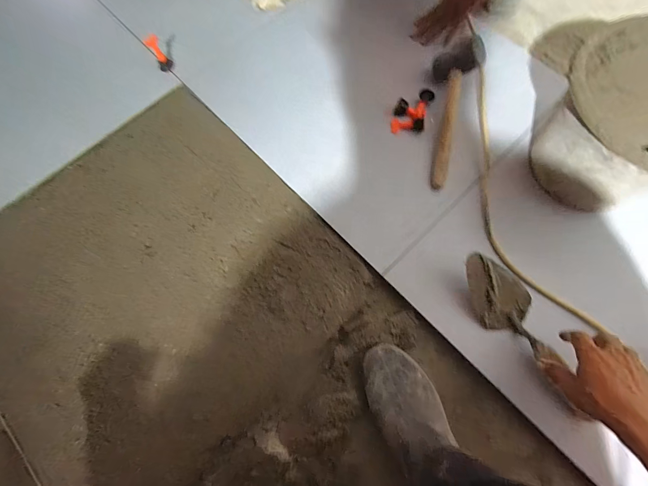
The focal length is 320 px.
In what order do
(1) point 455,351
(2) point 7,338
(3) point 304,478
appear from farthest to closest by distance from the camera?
(2) point 7,338, (1) point 455,351, (3) point 304,478

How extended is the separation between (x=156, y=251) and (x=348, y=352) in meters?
0.40

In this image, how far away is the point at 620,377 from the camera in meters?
0.36

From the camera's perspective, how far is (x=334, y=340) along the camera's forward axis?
1.754 feet

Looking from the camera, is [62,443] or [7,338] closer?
[62,443]

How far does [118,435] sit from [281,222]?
17.64 inches

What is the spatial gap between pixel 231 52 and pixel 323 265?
556 mm

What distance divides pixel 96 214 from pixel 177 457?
0.47 metres

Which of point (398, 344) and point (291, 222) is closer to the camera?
point (398, 344)

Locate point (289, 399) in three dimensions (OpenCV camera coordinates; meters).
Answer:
(-0.057, 0.257, 0.518)

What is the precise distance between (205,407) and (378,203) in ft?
1.55

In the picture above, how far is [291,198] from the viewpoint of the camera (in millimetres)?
618

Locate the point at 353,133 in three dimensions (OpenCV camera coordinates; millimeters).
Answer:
(61, -228, 656)

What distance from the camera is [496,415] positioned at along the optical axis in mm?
511

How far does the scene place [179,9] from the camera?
76.1 cm

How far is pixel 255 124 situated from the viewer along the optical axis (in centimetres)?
66.3

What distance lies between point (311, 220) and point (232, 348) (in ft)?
0.88

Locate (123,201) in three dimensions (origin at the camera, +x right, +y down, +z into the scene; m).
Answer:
(-0.399, -0.081, 0.626)

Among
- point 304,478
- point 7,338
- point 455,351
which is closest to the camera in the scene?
point 304,478

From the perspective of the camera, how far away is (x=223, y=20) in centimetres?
76.2

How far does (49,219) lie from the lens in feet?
2.08

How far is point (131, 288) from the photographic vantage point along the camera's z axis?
0.58 m
